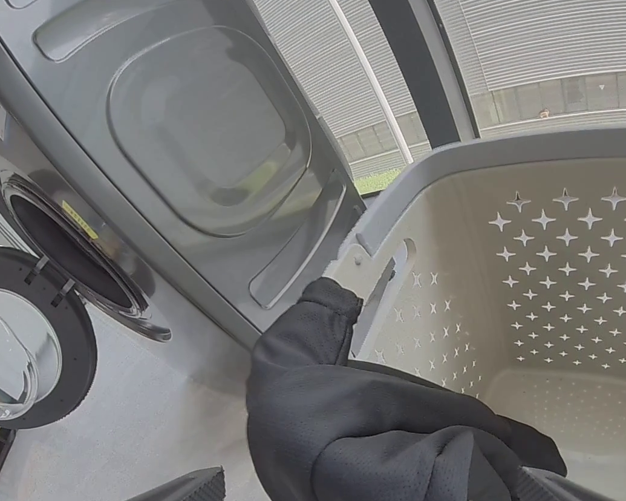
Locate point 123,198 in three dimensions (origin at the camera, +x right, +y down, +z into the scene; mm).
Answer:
(-190, -57, 300)

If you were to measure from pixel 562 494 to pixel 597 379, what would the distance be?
1.317 feet

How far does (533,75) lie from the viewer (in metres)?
0.530

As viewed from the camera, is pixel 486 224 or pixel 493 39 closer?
pixel 486 224

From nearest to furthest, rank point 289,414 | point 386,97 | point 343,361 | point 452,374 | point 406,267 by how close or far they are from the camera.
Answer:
point 289,414 → point 343,361 → point 406,267 → point 452,374 → point 386,97

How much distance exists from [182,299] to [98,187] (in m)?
0.149

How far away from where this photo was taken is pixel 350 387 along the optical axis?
0.136 metres

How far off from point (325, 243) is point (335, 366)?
0.387 metres

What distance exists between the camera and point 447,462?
8.9 cm

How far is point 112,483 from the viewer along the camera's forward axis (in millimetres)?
722

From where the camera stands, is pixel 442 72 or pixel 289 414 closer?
pixel 289 414

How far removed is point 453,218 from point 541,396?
296 mm

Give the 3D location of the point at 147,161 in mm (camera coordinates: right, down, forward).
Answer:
(-176, -98, 324)

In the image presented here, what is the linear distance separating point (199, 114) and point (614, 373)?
62.3cm

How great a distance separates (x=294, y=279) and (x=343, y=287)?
0.267m

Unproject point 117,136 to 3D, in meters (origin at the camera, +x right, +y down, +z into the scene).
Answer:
(-0.201, -0.121, 0.300)

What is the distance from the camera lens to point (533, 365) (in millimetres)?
356

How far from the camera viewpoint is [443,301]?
0.965 ft

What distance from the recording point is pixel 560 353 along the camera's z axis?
12.29 inches

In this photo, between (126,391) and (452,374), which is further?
(126,391)

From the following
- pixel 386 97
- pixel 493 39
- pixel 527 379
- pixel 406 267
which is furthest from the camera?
pixel 386 97

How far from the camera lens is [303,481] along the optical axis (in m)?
0.104

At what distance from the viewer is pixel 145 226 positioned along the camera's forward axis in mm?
315
